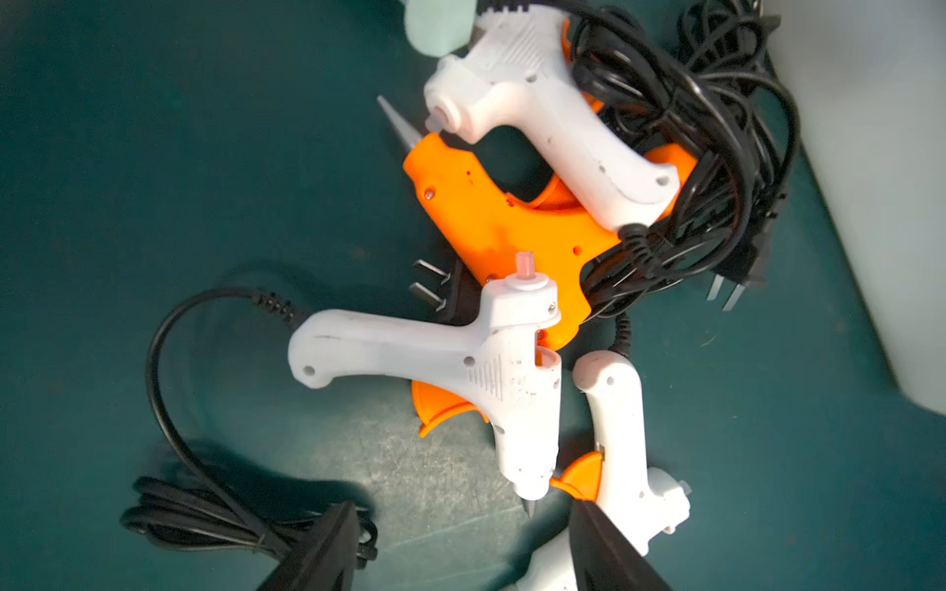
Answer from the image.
[request] For alignment with the small white glue gun at x=642, y=499, is a rightward move of the end effector required?
(A) Yes
(B) No
[reply] (A) Yes
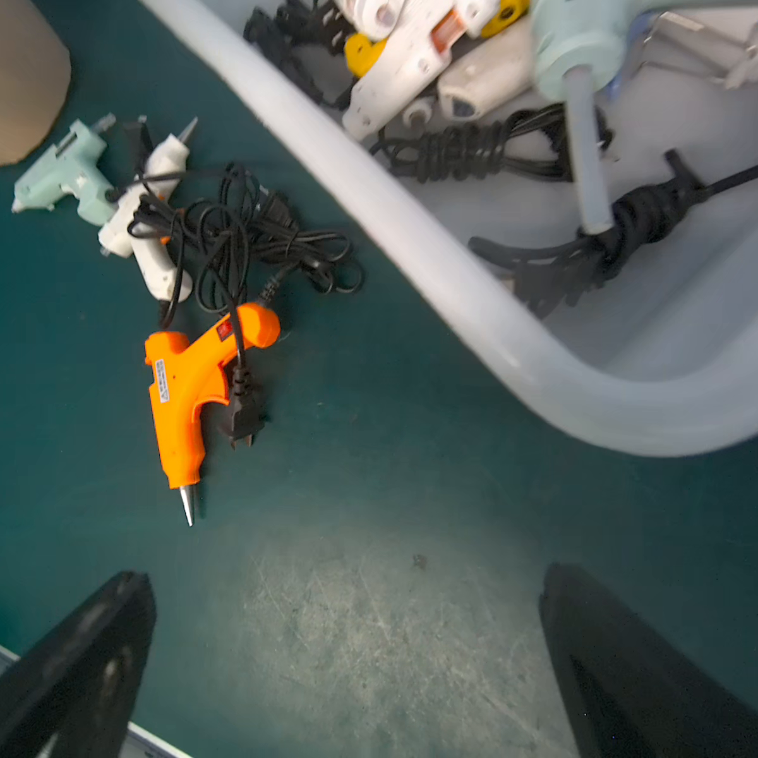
[request] For alignment with the orange gun, is a rightward move of the end effector required?
(A) Yes
(B) No
[reply] (B) No
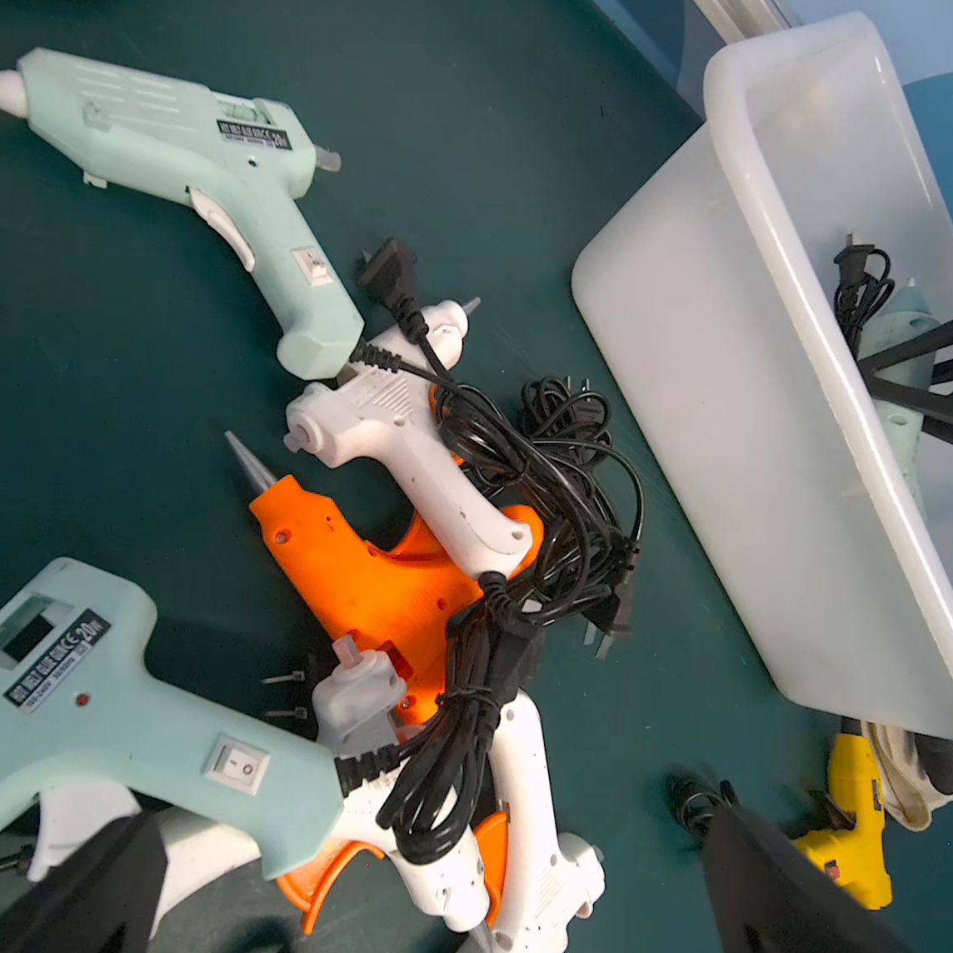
[request] For alignment with the white glue gun at x=369, y=417, is a rightward move of the end effector required?
(A) Yes
(B) No
[reply] (B) No
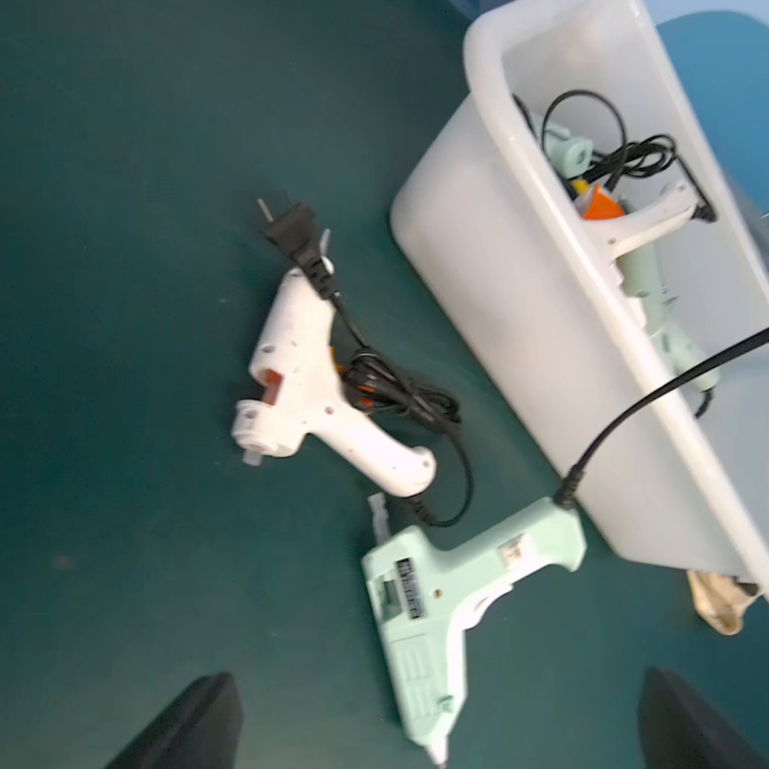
[request] For alignment with the white glue gun at x=304, y=407, is a rightward move of the end effector required?
(A) Yes
(B) No
[reply] (B) No
